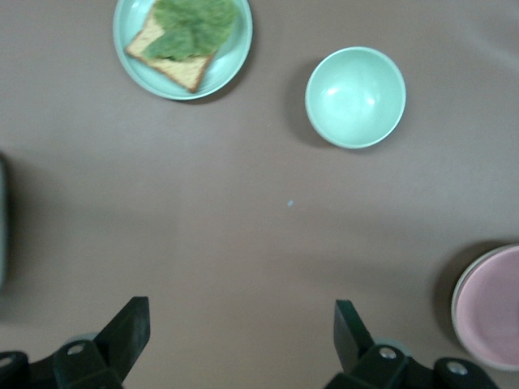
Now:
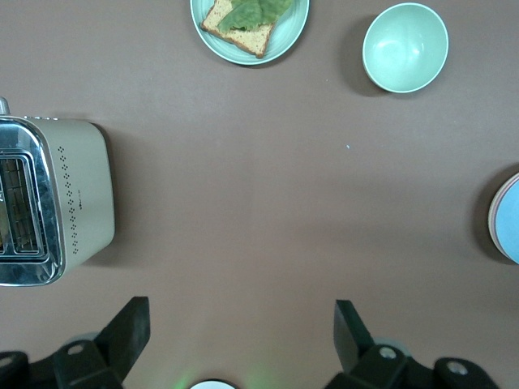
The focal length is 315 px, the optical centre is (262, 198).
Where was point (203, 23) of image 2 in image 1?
[128, 47]
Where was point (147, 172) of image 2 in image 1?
[52, 211]
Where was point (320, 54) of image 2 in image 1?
[263, 95]
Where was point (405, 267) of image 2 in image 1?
hidden
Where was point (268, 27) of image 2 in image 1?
[203, 60]
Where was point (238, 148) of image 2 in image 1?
[161, 194]
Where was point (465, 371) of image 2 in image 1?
on the gripper
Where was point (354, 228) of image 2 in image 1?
[293, 299]
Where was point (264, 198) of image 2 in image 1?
[188, 254]
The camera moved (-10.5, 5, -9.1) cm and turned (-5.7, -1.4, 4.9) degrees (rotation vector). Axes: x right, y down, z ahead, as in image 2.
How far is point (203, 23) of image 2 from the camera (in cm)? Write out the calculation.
In image 1: (128, 47)
Lens distortion: small
Without the rotation = (128, 47) rotated by (5.7, 1.4, -4.9) degrees = (116, 21)
Disparity in x = 116 - 203 = -87 px
Pixels from centre = 116 - 262 = -146 px
Depth = (focal length * move right - pixels from centre * move ahead) / disparity = (315 * (-10.5) - (-146) * (-9.1)) / (-87) = (-3307.5 - 1328.6) / (-87) = -4636.1 / (-87) = 53.3 cm
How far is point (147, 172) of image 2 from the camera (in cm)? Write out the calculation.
In image 1: (52, 211)
Lens distortion: small
Without the rotation = (52, 211) rotated by (5.7, 1.4, -4.9) degrees = (64, 197)
Disparity in x = 64 - 147 = -83 px
Pixels from centre = 64 - 262 = -198 px
Depth = (focal length * move right - pixels from centre * move ahead) / disparity = (315 * (-10.5) - (-198) * (-9.1)) / (-83) = (-3307.5 - 1801.8) / (-83) = -5109.3 / (-83) = 61.6 cm
